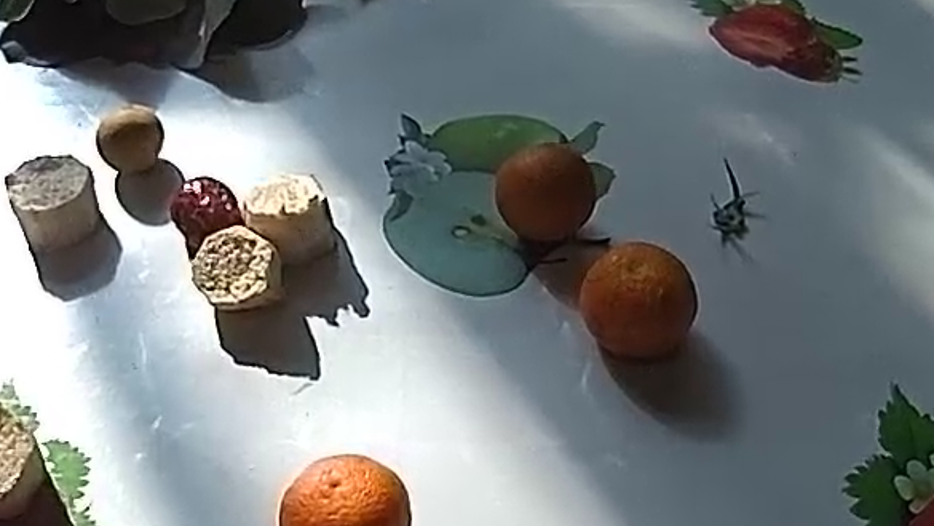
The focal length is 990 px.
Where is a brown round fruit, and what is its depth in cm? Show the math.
Location: (634, 296)
Opposite edges: (637, 243), (637, 358)
Apparent span = 358 - 243 = 115 px
Actual span ≈ 3.2 cm
Depth = focal length * actual span / apparent span = 990 * 3.2 / 115 = 27.5 cm
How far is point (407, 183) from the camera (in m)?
0.331
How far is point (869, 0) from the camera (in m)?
0.399
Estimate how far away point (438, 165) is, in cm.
33.5
